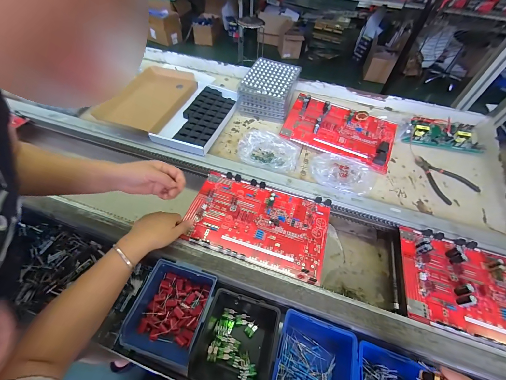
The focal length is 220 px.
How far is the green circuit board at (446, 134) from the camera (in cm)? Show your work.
Opposite edges: (402, 135), (482, 147)
Actual size across the line of sight ≈ 24.6 cm
Size in the image = √((482 − 402)² + (147 − 135)²) = 81 px
Distance = focal length × actual size / size in the image = 220 × 24.6 / 81 = 66.8 cm
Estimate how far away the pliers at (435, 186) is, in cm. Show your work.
Opposite edges: (414, 159), (480, 191)
Actual size across the line of sight ≈ 20.4 cm
Size in the image = √((480 − 414)² + (191 − 159)²) = 73 px
Distance = focal length × actual size / size in the image = 220 × 20.4 / 73 = 61.5 cm
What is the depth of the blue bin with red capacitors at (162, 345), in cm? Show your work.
Opposite edges: (180, 265), (148, 356)
Actual size across the line of sight ≈ 17.4 cm
Size in the image = √((180 − 148)² + (356 − 265)²) = 96 px
Distance = focal length × actual size / size in the image = 220 × 17.4 / 96 = 39.9 cm
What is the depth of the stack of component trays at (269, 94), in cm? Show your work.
Opposite edges: (275, 60), (257, 118)
Actual size across the line of sight ≈ 20.1 cm
Size in the image = √((275 − 257)² + (118 − 60)²) = 61 px
Distance = focal length × actual size / size in the image = 220 × 20.1 / 61 = 72.5 cm
